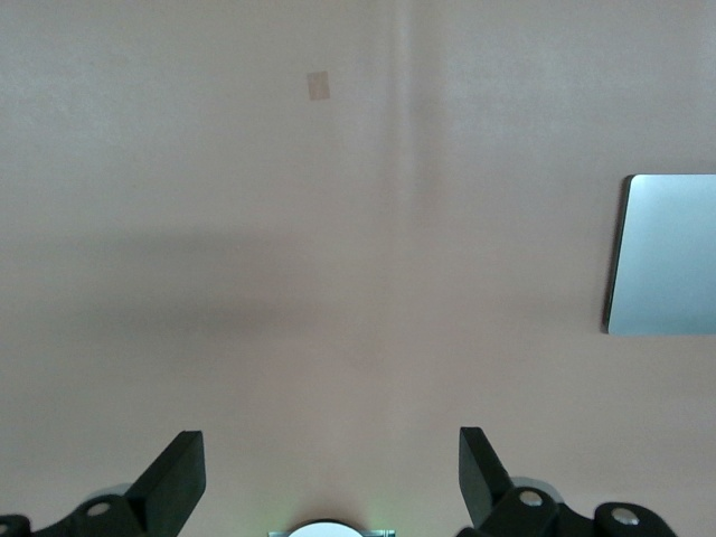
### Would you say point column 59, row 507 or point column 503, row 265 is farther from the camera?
point column 59, row 507

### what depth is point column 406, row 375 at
23.4 inches

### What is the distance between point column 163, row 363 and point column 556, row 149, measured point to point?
22.6 inches

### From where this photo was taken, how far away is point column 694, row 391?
24.0 inches

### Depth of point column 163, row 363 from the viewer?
23.0 inches

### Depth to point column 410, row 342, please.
22.9 inches

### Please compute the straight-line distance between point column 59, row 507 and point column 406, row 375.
21.8 inches

